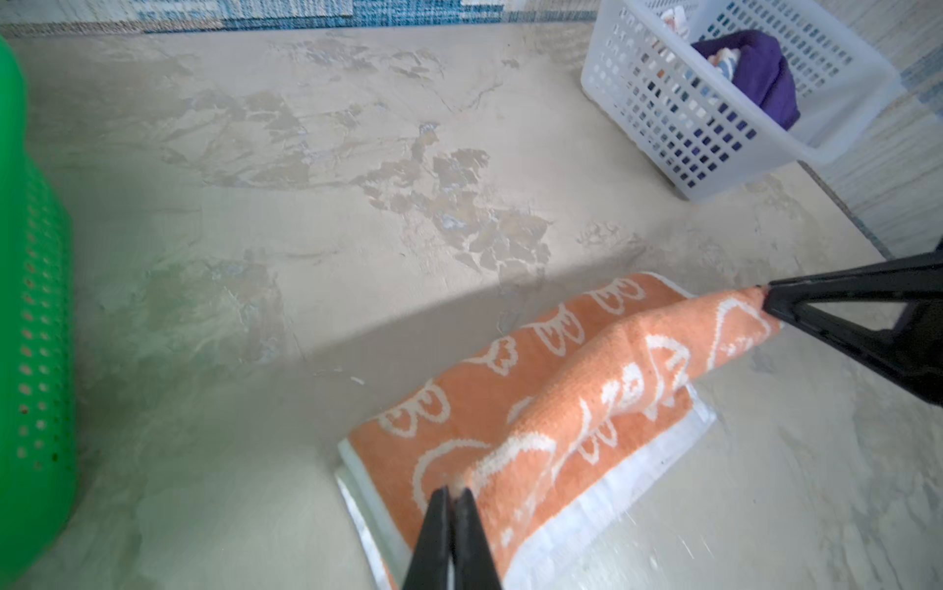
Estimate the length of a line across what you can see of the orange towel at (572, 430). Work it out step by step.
True span ≈ 26.1 cm
Edge pixels: (374, 548), (767, 315)
Span in the image = √((767 − 374)² + (548 − 315)²) = 457 px
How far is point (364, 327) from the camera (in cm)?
22.6
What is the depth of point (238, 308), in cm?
21.2
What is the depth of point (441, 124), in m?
0.323
